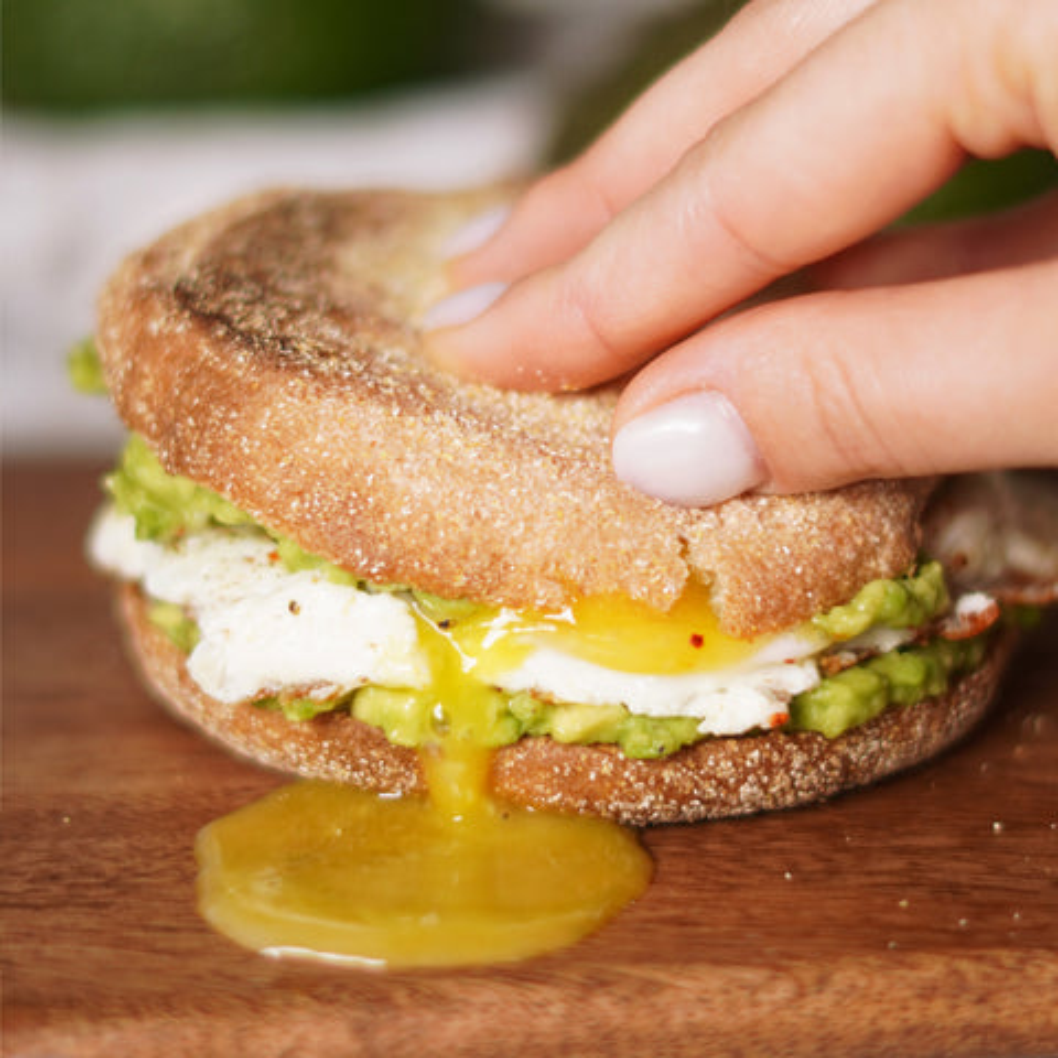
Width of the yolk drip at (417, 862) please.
4.5 centimetres
